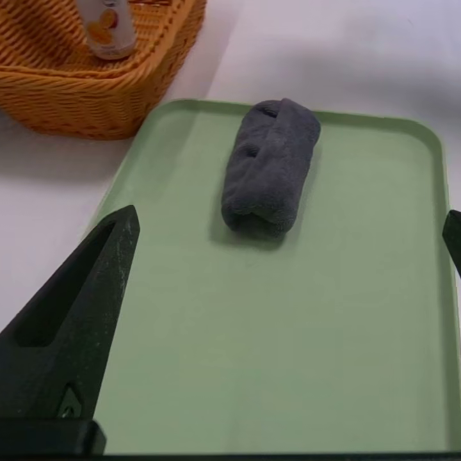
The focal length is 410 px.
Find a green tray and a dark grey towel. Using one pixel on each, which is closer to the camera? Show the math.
Green tray: at (285, 353), depth: about 26.5 cm
Dark grey towel: at (276, 138), depth: about 30.4 cm
Compare the depths: 26.5 < 30.4
Closer: green tray
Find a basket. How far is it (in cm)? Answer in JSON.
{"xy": [12, 52], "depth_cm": 39.3}
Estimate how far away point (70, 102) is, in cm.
33.3
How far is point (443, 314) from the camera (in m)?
0.273
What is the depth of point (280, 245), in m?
0.312
